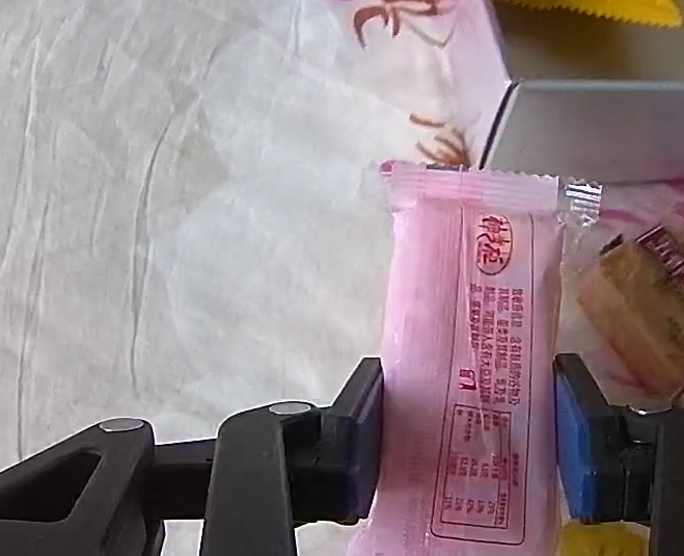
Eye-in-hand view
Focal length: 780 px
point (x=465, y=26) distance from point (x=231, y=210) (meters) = 0.085
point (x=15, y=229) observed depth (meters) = 0.211
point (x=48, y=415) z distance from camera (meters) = 0.190
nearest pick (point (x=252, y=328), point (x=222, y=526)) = point (x=222, y=526)
